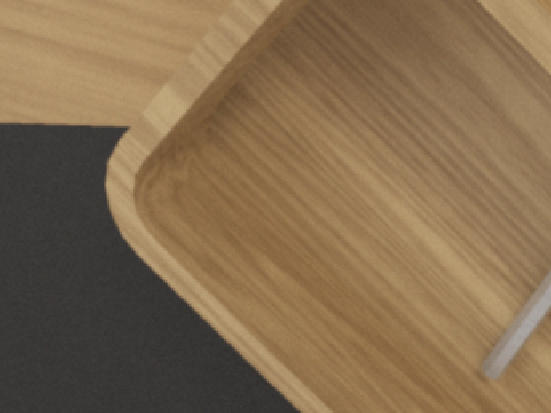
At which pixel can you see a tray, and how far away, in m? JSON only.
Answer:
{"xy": [457, 212], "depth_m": 0.237}

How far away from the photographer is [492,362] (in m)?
0.248

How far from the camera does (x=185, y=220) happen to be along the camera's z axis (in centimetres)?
23.5

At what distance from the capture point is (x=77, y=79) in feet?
0.889

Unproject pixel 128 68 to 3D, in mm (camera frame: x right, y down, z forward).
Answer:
(-46, -43, 261)

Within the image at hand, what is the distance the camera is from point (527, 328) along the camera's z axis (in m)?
0.238

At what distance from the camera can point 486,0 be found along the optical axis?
0.163 metres

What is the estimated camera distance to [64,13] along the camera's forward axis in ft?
0.857

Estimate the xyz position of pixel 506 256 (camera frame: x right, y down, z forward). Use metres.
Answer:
(0.066, 0.014, 0.237)

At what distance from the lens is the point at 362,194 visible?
0.246m

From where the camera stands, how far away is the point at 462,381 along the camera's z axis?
0.263m
